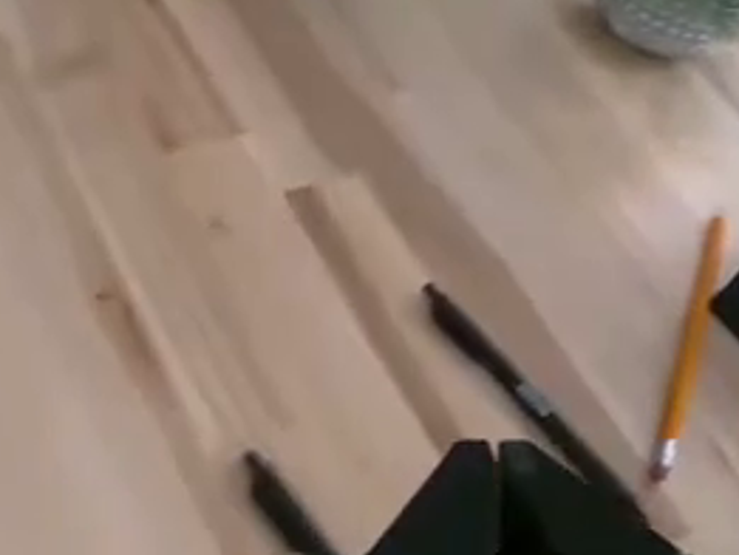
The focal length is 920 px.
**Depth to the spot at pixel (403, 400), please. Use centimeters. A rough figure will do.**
approximately 39 cm

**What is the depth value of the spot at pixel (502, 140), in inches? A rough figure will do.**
approximately 20 in

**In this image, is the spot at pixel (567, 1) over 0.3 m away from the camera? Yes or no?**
yes

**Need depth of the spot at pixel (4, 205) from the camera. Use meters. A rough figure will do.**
approximately 0.40 m

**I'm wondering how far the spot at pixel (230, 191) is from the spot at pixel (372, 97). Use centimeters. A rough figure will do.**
approximately 11 cm

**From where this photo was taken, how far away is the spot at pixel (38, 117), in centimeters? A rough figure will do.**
approximately 43 cm

